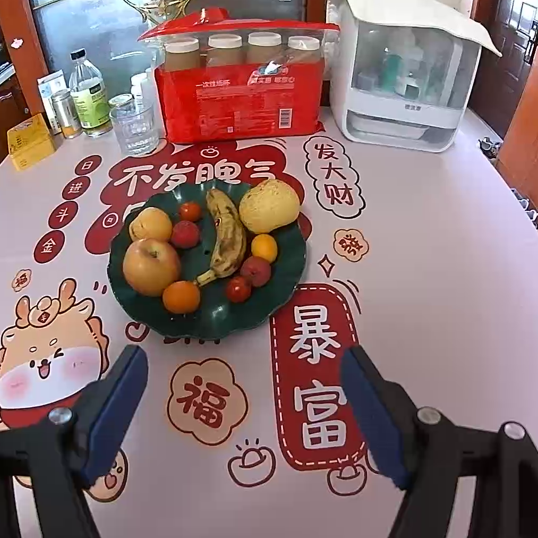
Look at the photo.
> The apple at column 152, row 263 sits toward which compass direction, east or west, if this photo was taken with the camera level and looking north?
west
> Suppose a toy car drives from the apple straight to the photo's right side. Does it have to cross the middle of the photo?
yes
